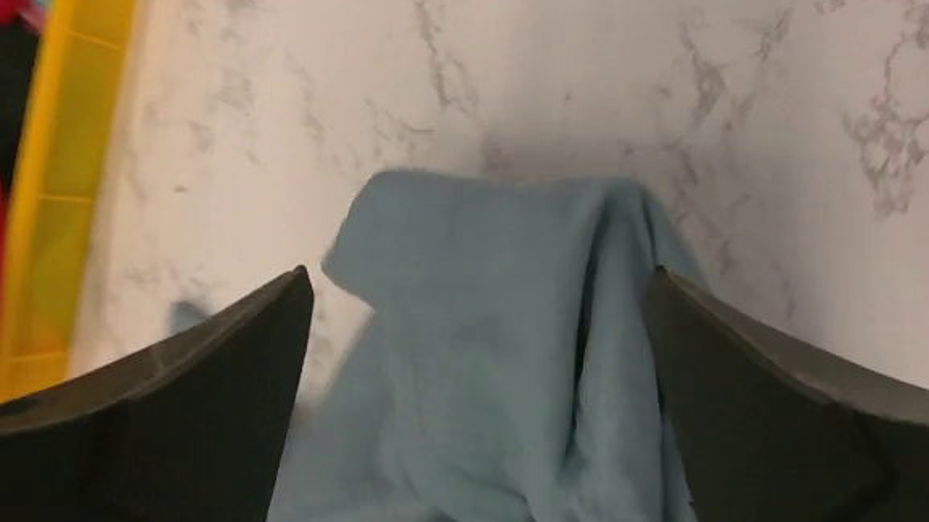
<question>How far forward must the end effector still travel before its fingertips draw level with the cloth near 486,442? A rough figure will do. Say it as you would aloud.</question>
<answer>Two centimetres.</answer>
